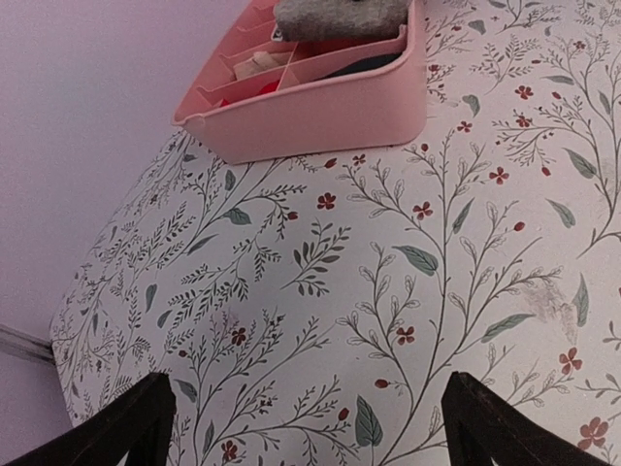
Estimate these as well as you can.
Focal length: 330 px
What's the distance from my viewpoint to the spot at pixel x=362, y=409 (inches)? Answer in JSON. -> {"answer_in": 7.0}
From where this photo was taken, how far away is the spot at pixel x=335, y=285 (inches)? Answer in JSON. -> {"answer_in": 9.0}
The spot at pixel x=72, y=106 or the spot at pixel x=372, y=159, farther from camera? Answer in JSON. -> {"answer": "spot at pixel x=72, y=106"}
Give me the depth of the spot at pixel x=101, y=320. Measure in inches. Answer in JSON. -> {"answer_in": 13.6}
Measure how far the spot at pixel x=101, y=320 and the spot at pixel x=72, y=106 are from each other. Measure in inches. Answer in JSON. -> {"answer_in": 11.2}
